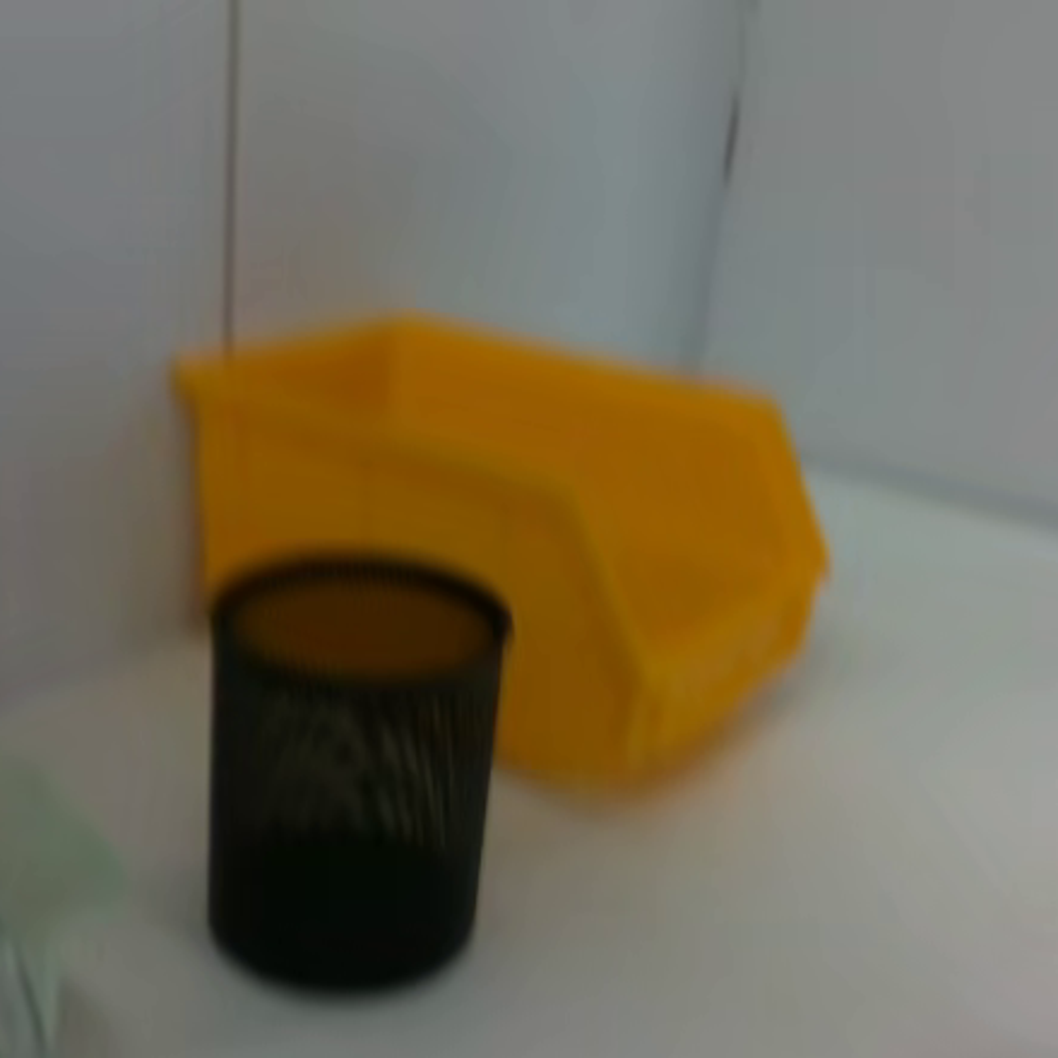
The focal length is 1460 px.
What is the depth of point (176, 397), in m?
0.551
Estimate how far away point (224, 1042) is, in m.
0.366
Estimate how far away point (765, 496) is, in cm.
53.8
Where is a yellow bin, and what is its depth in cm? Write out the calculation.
Location: (633, 506)
Edge pixels: (201, 484), (806, 624)
Size in the image = √((806 - 201)² + (624 - 484)²) = 621 px
Actual size ≈ 23.1 cm
Distance from the camera = focal length · actual size / size in the image = 1460 · 23.1 / 621 = 54.3 cm
